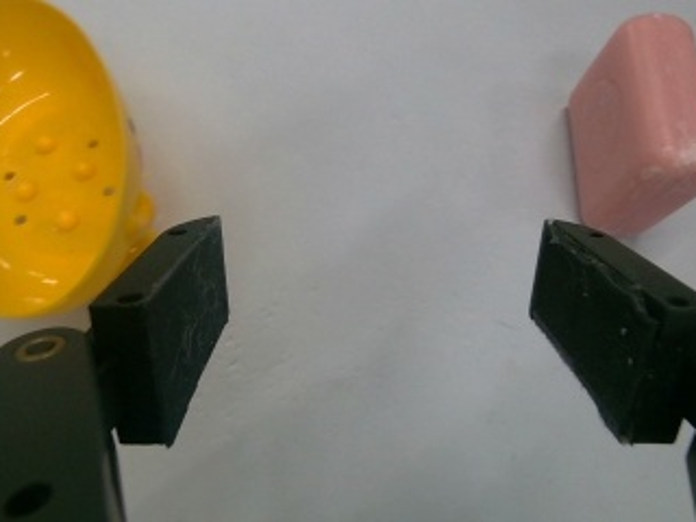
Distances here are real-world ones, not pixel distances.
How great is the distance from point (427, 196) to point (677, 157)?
3.61 inches

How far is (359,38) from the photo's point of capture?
24.5 cm

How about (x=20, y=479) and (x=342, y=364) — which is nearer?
(x=20, y=479)

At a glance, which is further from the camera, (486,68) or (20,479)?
(486,68)

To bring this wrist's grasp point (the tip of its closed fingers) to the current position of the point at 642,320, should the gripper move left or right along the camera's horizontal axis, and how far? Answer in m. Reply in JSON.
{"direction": "right", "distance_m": 0.042}

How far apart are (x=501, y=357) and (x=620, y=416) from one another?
0.333ft

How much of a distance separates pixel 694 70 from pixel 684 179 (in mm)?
46

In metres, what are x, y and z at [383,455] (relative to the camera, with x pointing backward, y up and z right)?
(-0.164, -0.068, 0.012)

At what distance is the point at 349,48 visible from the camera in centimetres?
24.2

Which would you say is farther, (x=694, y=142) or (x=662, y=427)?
(x=694, y=142)

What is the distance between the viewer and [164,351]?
79 mm

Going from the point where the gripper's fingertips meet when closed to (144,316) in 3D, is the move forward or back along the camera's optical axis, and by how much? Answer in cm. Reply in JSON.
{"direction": "back", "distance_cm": 3.5}

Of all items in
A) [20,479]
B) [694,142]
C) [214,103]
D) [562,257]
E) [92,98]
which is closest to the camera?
[20,479]

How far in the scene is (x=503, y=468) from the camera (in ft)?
0.540

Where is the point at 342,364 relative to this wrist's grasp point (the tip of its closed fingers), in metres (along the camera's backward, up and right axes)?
(-0.069, -0.043, -0.007)

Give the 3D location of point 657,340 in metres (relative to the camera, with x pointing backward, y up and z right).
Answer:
(-0.072, -0.012, 0.048)

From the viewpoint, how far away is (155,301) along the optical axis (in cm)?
7.6

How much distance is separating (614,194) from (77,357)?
0.184 metres

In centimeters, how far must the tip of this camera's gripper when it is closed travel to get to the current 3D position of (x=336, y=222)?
9.4

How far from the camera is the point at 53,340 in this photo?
74 mm

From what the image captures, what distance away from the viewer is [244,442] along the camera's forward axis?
0.164 m

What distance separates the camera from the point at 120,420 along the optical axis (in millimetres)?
78

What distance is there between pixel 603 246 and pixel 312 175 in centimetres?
13.9

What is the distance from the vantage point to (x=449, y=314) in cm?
18.6

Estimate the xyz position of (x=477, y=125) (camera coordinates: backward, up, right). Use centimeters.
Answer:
(-22.6, 6.5, 6.2)

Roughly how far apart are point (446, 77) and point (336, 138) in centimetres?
6.9

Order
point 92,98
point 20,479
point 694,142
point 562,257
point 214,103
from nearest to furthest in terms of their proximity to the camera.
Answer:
point 20,479 → point 562,257 → point 694,142 → point 92,98 → point 214,103
